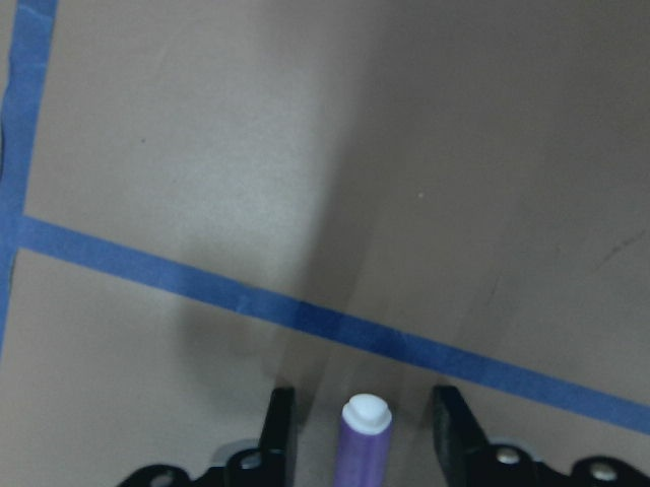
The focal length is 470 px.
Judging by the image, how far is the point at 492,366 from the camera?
0.15m

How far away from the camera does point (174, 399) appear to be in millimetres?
152

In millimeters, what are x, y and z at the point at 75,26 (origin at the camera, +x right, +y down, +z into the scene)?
(-65, -56, 121)

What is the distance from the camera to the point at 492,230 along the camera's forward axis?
0.449ft

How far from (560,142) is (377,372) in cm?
8.7

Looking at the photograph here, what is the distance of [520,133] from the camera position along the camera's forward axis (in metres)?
0.13

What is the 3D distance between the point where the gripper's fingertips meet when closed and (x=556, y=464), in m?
0.07

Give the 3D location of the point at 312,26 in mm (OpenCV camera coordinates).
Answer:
(-4, -56, 121)

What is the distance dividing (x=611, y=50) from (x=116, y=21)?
129 mm

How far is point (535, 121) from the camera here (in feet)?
0.42

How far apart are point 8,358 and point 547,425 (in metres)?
0.17

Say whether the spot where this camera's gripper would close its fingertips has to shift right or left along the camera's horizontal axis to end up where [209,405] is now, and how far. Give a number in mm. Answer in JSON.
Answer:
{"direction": "left", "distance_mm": 51}

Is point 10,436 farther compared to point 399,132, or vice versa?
point 10,436

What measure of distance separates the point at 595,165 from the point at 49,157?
152 millimetres

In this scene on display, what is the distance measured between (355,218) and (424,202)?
0.065ft

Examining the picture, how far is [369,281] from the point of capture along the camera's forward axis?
0.14 meters

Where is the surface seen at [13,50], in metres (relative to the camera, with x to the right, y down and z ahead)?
(-0.082, -0.051, 0.122)

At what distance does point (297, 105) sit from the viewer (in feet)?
0.42

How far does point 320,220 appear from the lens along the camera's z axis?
0.14m

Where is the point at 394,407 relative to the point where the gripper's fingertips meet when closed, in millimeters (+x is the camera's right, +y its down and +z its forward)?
(9, -5, -7)

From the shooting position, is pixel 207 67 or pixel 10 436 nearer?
pixel 207 67

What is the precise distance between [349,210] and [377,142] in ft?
0.07

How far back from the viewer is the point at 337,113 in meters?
0.13
